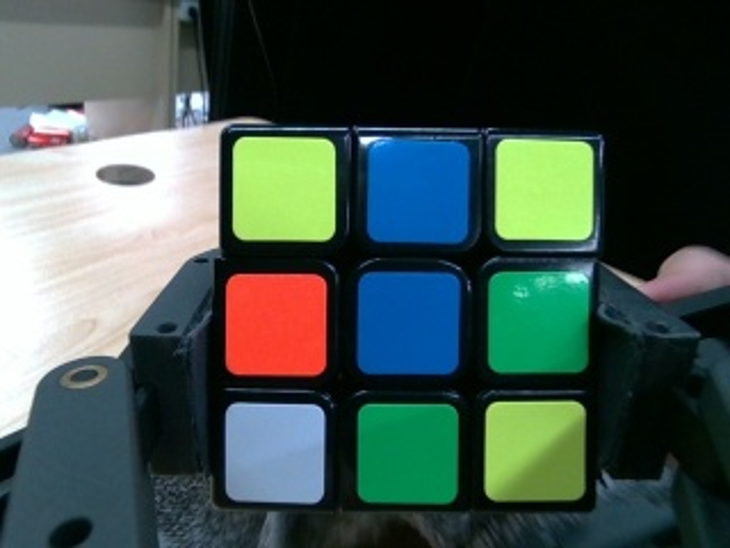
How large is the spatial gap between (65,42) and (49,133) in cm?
49.4

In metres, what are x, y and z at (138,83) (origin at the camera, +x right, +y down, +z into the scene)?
(-0.784, -0.657, 1.656)

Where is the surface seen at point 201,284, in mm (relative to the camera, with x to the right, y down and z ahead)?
(-30, 2, 89)

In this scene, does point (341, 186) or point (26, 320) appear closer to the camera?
point (341, 186)

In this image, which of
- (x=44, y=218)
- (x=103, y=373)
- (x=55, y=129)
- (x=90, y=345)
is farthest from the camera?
(x=55, y=129)

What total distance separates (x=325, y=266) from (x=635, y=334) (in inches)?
1.82

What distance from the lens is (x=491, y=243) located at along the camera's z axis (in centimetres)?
8.1

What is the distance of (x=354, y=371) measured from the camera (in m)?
0.082

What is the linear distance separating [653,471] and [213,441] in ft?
0.226

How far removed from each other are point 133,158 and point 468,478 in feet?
1.542

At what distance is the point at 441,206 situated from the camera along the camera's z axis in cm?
8.0

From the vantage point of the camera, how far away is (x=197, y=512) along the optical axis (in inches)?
7.35

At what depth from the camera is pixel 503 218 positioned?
0.080 m

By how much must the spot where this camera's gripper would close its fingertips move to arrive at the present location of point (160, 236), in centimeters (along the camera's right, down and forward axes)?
(-15.3, -3.0, 24.3)

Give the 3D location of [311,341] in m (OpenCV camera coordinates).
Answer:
(-0.009, 0.011, 0.081)

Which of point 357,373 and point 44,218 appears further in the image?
point 44,218

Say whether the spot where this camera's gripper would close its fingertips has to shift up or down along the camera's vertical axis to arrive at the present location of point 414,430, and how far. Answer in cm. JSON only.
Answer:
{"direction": "down", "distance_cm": 2.3}

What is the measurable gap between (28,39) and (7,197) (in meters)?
1.354

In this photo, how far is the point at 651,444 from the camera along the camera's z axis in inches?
2.96

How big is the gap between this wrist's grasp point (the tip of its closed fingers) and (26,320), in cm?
23.6

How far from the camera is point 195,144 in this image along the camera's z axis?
52.4cm

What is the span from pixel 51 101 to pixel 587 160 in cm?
179.7

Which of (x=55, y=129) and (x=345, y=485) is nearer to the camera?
(x=345, y=485)

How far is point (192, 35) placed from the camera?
172.2 cm

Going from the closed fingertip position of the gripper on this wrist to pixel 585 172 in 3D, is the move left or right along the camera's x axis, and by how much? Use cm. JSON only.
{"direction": "right", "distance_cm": 3.2}

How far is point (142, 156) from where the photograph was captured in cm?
47.1

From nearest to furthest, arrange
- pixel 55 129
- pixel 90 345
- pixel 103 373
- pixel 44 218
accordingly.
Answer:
pixel 103 373, pixel 90 345, pixel 44 218, pixel 55 129
